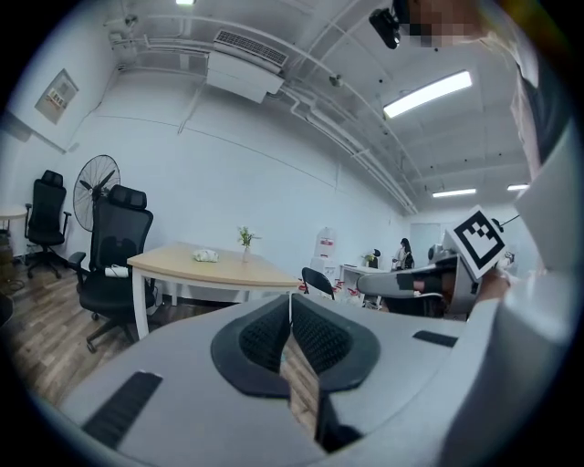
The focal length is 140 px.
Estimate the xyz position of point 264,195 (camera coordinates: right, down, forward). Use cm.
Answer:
(-36.5, -46.8, 177.9)

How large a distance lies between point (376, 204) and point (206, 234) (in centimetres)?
375.1

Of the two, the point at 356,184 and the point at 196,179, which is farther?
the point at 356,184

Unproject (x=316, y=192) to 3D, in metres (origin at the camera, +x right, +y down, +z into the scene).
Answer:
(0.408, -0.631, 2.222)

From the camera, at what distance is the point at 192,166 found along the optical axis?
4.386 feet

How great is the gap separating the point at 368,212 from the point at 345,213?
893 mm

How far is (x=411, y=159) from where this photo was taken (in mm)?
2067

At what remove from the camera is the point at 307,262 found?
6.953 ft

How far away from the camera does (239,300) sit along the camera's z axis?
63.43 inches

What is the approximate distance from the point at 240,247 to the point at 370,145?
135.90 inches

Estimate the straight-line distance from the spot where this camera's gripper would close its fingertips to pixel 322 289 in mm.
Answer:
1181

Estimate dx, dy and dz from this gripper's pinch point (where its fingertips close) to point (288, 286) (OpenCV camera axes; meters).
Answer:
(-0.026, 0.308, 0.735)

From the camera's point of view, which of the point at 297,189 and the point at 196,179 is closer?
the point at 196,179

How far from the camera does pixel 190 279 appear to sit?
570 millimetres

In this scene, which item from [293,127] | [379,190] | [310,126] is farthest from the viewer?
[379,190]

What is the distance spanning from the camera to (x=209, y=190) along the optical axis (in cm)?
144.5

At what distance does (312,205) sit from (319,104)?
1897mm

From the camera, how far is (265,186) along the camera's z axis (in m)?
1.792

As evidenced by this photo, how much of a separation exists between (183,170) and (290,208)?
1470 mm

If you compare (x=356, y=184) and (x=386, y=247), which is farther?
(x=386, y=247)

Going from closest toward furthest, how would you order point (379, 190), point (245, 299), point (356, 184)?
point (245, 299) → point (356, 184) → point (379, 190)

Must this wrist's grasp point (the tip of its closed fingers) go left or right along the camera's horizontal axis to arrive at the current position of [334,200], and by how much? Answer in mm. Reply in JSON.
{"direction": "right", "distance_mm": 777}

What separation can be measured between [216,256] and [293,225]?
125.7cm

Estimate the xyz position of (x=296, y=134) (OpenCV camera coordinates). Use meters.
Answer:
(0.075, -1.627, 2.045)

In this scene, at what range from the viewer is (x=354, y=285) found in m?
2.533

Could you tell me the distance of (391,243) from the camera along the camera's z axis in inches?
148.60

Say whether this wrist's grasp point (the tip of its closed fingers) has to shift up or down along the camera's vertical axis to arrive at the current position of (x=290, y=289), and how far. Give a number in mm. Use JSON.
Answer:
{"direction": "down", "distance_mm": 331}
